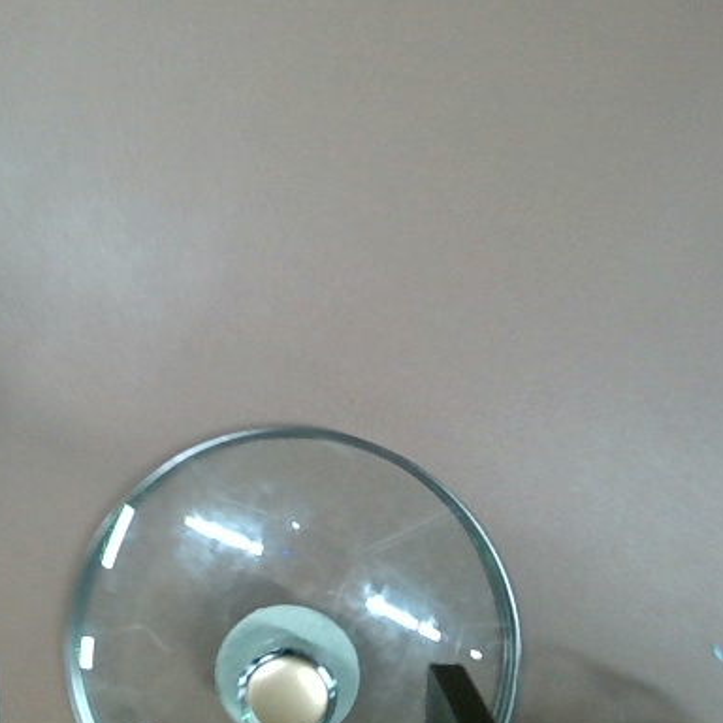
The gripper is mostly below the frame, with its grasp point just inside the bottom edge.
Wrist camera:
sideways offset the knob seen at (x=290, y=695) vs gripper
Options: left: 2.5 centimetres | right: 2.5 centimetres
right: 2.5 centimetres
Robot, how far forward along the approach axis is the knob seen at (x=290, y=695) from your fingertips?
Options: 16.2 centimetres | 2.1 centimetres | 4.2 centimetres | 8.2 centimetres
16.2 centimetres
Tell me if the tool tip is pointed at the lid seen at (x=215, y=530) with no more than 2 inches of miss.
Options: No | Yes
Yes
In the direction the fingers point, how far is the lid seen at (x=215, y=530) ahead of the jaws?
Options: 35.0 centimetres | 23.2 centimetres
23.2 centimetres
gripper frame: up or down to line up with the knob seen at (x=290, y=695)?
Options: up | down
down
